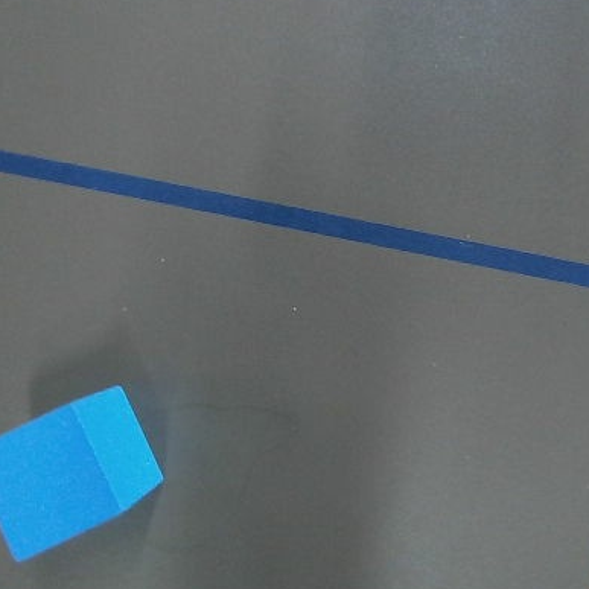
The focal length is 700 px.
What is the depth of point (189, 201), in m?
0.337
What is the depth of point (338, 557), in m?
0.336
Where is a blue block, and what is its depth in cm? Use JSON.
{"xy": [63, 474], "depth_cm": 28.2}
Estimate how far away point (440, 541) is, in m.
0.336
